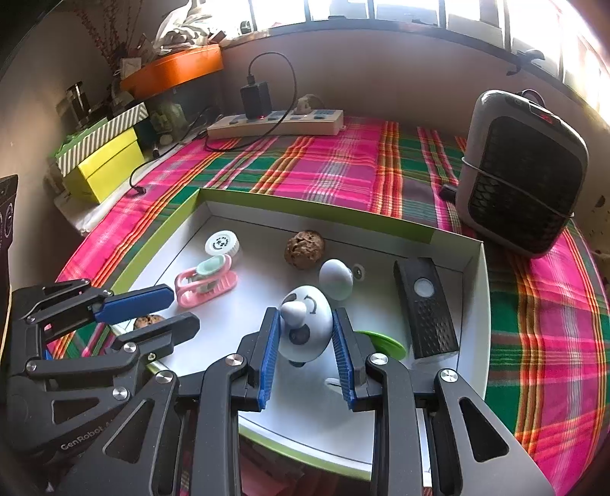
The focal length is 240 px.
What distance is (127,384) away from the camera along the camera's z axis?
0.06 metres

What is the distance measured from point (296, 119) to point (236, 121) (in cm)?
12.2

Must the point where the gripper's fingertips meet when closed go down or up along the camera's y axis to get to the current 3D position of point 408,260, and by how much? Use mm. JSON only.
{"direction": "up", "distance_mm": 34}

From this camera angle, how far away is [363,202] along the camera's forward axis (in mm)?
214

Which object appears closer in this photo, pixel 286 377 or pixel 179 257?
pixel 286 377

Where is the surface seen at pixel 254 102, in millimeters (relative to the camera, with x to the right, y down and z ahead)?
(-86, -272, 345)

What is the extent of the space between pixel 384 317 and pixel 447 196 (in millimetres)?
160

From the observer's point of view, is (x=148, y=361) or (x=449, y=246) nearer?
(x=148, y=361)

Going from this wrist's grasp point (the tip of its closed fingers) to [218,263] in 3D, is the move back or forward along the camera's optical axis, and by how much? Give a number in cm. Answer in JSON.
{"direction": "forward", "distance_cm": 2.6}

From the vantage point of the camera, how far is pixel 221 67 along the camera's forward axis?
0.41 metres

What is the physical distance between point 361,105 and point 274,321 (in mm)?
468

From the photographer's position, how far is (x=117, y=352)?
0.08 m

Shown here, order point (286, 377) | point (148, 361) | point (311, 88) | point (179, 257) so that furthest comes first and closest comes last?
1. point (311, 88)
2. point (179, 257)
3. point (286, 377)
4. point (148, 361)

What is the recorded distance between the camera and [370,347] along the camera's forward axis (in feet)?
0.29

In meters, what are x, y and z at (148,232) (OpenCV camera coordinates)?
(-0.181, -0.027, 0.231)

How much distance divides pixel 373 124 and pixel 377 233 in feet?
1.04

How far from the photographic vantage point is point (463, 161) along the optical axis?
0.15 metres

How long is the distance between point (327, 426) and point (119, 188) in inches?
19.54

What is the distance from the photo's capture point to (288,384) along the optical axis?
0.12 meters

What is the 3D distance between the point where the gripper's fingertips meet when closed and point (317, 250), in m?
0.05

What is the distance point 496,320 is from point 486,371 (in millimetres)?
72

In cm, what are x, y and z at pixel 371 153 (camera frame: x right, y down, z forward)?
(9.1, -13.7, 28.5)

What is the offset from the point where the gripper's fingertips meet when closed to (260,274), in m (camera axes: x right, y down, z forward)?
(-0.032, -0.022, 0.042)

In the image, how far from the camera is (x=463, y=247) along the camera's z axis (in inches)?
5.26

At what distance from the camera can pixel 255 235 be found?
198 millimetres

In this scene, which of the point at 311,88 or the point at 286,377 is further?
the point at 311,88

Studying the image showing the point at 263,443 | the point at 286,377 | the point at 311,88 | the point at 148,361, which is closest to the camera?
the point at 263,443
